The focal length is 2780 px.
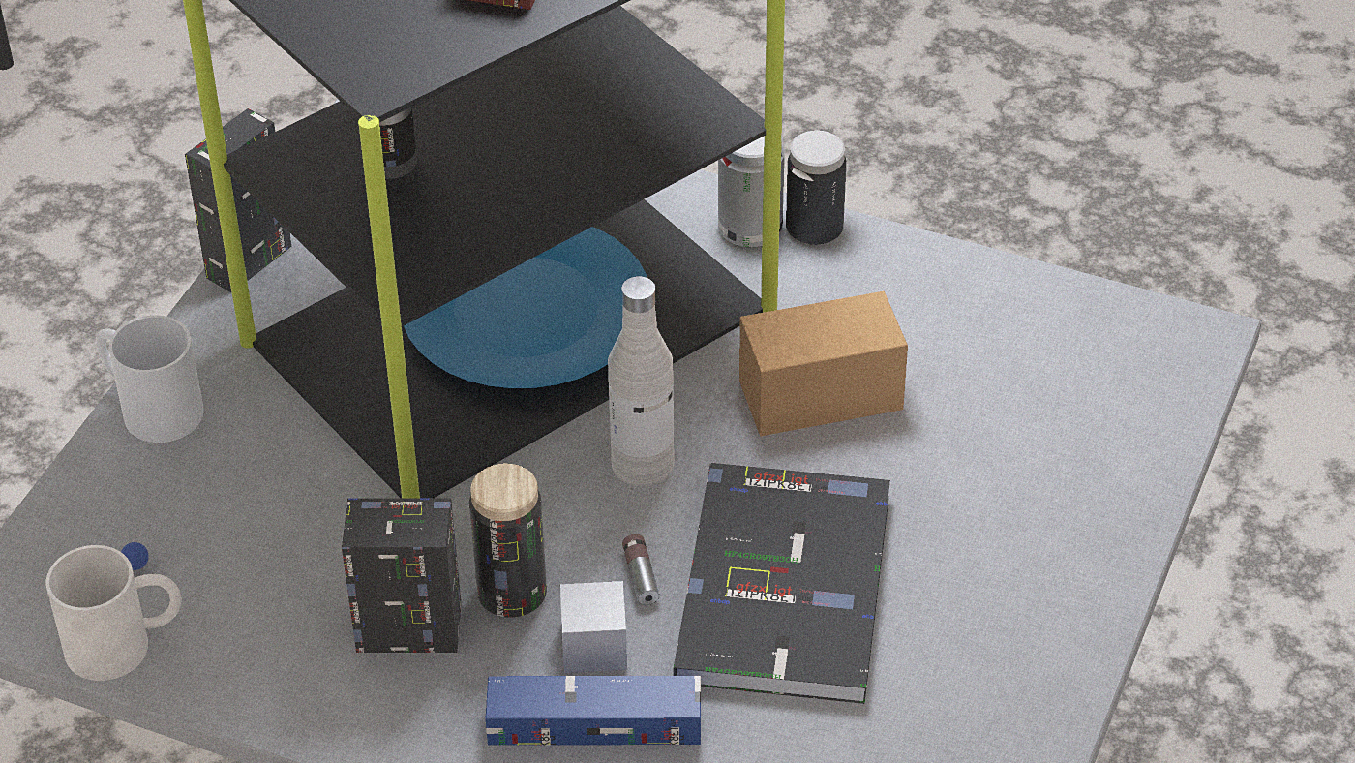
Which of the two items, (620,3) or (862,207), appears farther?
(862,207)

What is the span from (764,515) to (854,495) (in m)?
0.09

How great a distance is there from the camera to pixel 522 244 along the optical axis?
2527 mm

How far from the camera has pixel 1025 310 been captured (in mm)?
2810

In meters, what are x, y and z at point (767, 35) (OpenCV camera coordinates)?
(0.083, -0.318, 2.558)

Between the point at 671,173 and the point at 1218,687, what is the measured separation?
117.6cm

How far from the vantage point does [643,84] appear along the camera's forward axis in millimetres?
2686

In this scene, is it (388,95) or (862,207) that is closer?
(388,95)

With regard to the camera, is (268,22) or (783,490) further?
(783,490)

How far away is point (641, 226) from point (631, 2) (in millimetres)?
1514

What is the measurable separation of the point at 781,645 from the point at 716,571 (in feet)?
0.34

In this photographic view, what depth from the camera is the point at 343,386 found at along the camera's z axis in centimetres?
273.1

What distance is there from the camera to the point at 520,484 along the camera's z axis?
2.45 metres

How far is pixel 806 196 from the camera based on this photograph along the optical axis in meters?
2.83

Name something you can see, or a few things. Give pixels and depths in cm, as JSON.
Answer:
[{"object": "battery", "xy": [641, 569], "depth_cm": 254.3}, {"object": "jar", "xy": [816, 187], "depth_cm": 281.7}]

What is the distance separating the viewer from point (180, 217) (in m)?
4.00

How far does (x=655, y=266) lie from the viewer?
2.85 metres

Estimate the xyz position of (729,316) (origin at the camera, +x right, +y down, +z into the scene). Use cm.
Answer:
(5.2, -6.6, 279.8)
